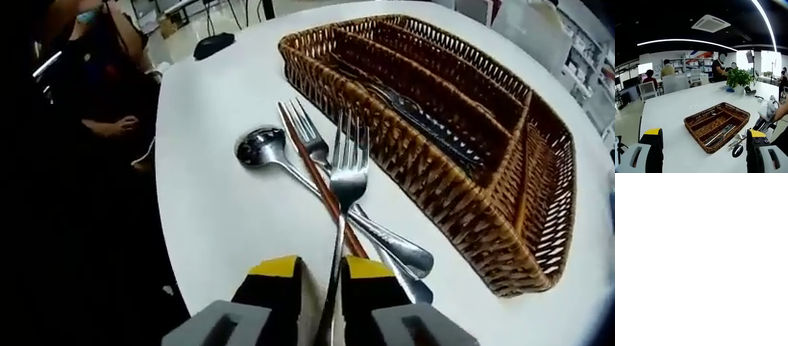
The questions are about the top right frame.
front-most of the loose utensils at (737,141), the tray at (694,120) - The loose utensils
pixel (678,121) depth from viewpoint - 454mm
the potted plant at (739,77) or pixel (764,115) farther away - The potted plant at (739,77)
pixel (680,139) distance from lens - 307mm
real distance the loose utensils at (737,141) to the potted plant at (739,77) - 667mm
